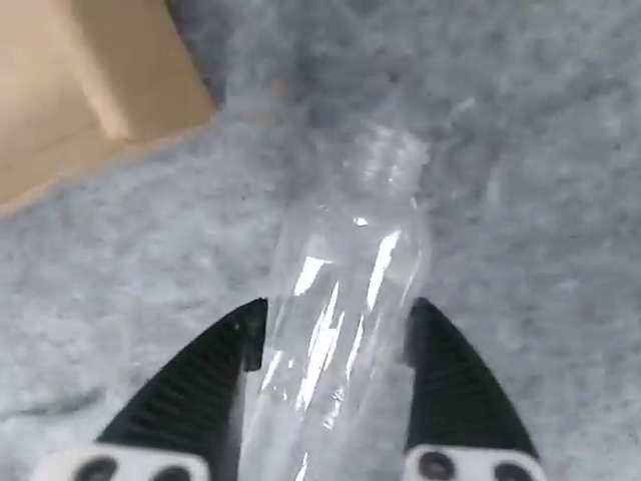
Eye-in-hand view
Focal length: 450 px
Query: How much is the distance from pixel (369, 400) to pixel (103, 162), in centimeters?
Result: 11.8 centimeters
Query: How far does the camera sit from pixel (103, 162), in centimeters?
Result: 14.4 centimeters
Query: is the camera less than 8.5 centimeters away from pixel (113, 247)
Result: no
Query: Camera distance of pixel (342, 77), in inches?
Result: 5.2 inches
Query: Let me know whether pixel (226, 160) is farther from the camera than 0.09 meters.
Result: yes
